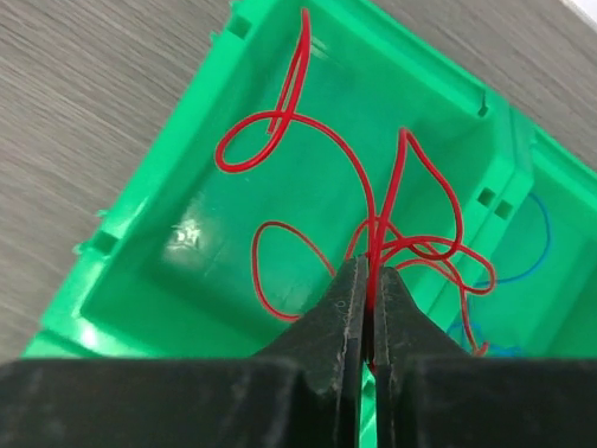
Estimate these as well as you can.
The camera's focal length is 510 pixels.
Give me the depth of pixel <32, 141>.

about 25.8 centimetres

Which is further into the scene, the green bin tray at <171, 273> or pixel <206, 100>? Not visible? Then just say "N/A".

the green bin tray at <171, 273>

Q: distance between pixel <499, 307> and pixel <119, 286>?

about 19.5 centimetres

